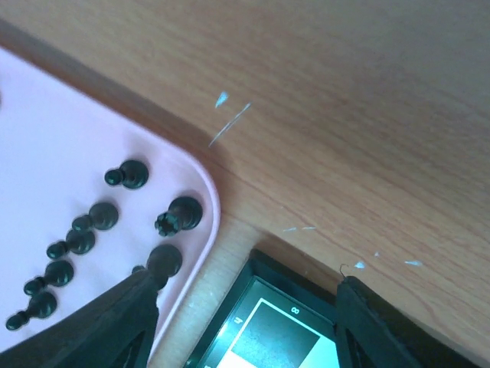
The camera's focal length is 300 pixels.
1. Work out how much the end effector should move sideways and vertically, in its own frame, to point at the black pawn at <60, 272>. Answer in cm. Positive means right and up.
[-10.6, -4.5]
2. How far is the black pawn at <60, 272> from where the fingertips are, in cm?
12.7
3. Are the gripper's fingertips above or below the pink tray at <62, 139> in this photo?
Below.
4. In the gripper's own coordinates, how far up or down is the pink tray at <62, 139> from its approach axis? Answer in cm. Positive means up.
2.3
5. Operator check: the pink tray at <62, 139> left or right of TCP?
left
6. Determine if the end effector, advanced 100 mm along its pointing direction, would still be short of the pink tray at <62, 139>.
No.
